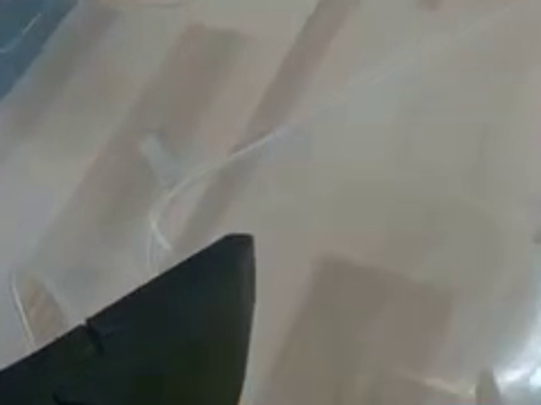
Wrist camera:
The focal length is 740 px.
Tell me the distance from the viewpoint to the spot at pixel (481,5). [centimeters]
Roughly 24.0cm
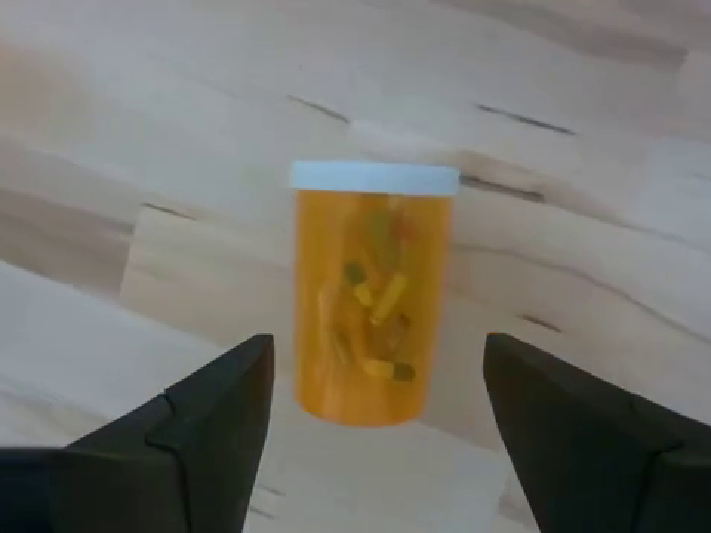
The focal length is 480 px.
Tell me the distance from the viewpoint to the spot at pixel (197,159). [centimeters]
Roughly 15.9cm
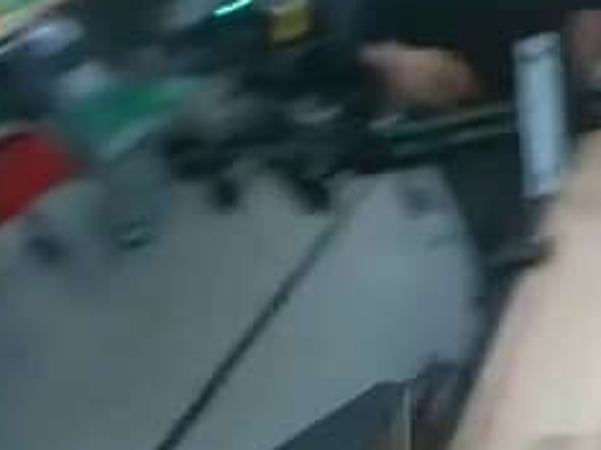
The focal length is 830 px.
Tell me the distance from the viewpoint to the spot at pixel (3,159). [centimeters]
Roughly 338.3cm
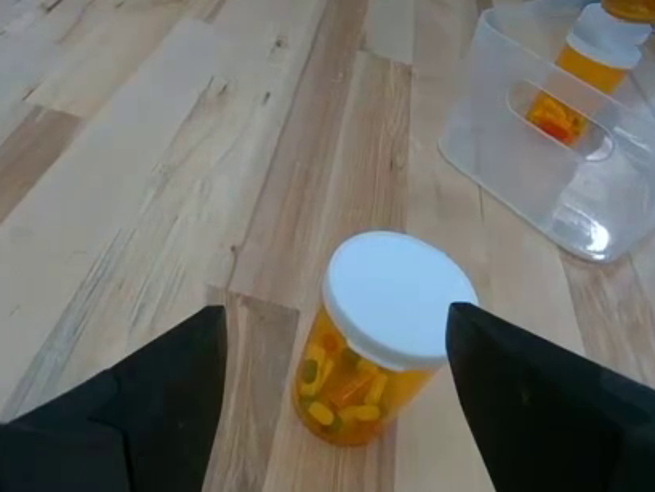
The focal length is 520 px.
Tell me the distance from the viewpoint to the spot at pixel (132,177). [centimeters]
Roughly 25.3cm
